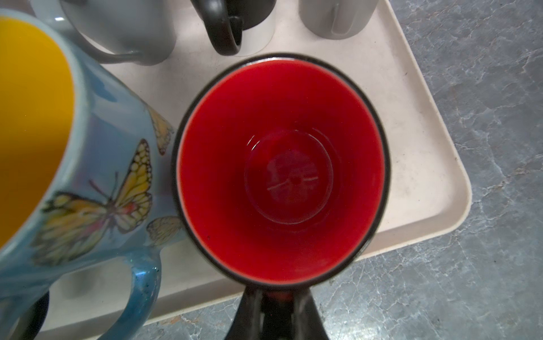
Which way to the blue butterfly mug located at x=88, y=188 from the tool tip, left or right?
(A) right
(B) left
(B) left

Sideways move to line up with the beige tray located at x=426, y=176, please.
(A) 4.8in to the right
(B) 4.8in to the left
(A) 4.8in to the right

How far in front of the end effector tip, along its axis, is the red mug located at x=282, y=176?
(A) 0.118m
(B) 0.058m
(B) 0.058m

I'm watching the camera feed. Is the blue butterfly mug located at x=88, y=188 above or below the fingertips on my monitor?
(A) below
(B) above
(B) above

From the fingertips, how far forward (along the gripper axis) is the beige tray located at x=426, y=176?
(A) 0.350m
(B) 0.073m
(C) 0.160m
(B) 0.073m

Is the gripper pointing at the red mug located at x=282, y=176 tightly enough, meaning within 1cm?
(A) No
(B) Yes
(A) No

